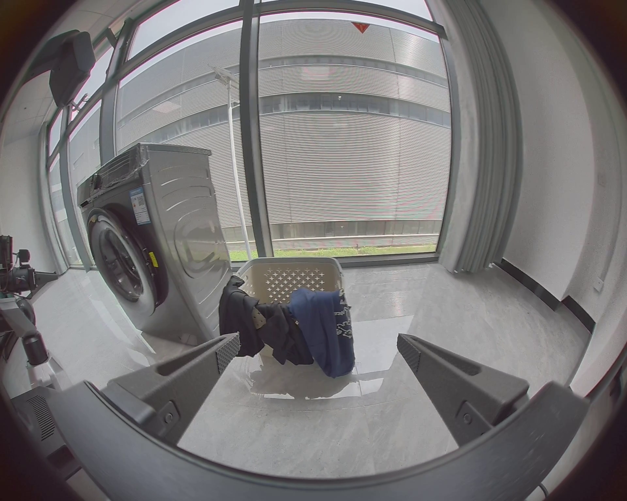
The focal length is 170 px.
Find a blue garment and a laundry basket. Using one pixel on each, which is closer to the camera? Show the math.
Blue garment: pixel (323, 326), depth: about 45.4 cm
Laundry basket: pixel (290, 277), depth: about 72.8 cm
Comparison: 45.4 < 72.8
Closer to the camera: blue garment
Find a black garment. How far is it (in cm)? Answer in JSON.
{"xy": [245, 313], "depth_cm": 46.4}
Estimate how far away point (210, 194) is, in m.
0.679
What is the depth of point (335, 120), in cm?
92.9
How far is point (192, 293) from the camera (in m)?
0.547
